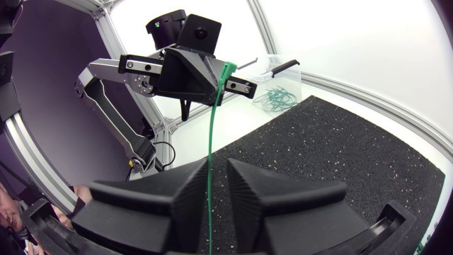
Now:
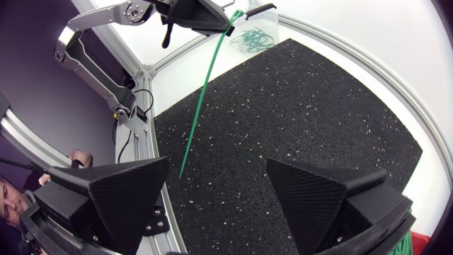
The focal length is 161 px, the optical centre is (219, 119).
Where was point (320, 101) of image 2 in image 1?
[347, 156]
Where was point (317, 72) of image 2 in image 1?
[342, 127]
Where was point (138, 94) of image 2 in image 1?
[158, 146]
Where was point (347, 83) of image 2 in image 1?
[371, 132]
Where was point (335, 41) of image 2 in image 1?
[355, 92]
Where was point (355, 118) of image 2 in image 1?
[382, 166]
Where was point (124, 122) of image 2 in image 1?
[139, 171]
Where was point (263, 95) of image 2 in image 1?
[290, 155]
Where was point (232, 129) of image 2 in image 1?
hidden
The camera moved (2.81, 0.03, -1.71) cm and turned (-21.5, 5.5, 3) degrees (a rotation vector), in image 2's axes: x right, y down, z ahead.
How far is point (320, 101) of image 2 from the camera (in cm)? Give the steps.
Match in image 1: (347, 156)
Lens distortion: too large to triangulate
Depth ≈ 33.7 cm
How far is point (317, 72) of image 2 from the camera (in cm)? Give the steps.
Match in image 1: (342, 127)
Lens distortion: too large to triangulate
Depth ≈ 38.5 cm
